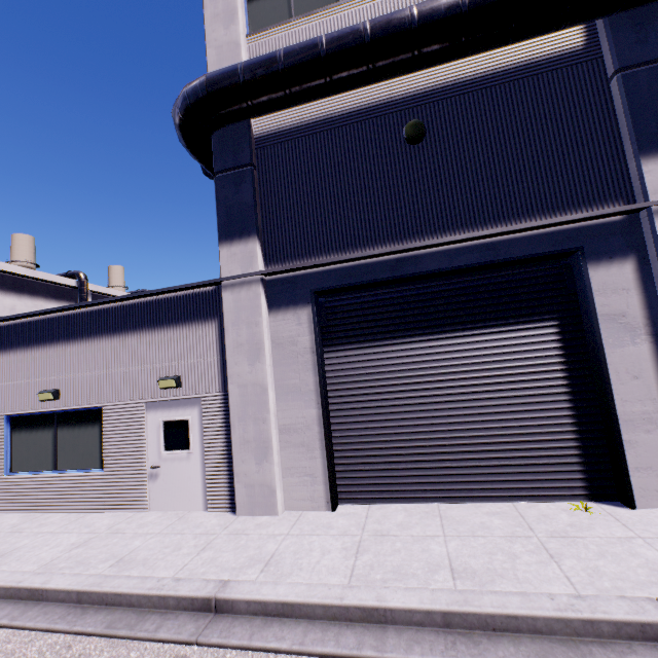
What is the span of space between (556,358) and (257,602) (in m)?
6.16

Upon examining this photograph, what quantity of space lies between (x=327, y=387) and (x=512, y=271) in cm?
435

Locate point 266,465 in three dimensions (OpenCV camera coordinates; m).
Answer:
(-1.25, 2.74, 6.61)

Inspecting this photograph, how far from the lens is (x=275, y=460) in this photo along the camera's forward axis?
21.6ft

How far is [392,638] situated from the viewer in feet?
11.6

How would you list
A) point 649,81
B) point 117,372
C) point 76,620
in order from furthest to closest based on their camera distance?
point 117,372 → point 649,81 → point 76,620

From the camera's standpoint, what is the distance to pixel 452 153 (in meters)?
6.56

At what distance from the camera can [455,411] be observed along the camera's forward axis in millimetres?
6367

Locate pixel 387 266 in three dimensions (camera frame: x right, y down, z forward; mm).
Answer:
(1173, -1256, 6645)

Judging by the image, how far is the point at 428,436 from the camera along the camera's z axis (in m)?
6.44

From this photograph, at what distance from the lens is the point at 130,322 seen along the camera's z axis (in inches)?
313

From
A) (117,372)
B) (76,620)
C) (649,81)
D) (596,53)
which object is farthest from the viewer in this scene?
(117,372)

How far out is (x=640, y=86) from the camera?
225 inches

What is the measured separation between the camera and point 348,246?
688 cm

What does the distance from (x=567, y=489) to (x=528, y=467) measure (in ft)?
2.24

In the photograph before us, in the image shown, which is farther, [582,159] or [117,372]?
[117,372]

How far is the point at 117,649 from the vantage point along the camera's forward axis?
153 inches

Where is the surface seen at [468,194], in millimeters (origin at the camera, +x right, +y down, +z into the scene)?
(2716, -2616, 6414)

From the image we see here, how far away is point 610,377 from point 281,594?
6.11 metres

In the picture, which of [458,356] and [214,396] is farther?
[214,396]

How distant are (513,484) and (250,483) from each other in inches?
198

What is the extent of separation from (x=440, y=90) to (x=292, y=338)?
5931 millimetres
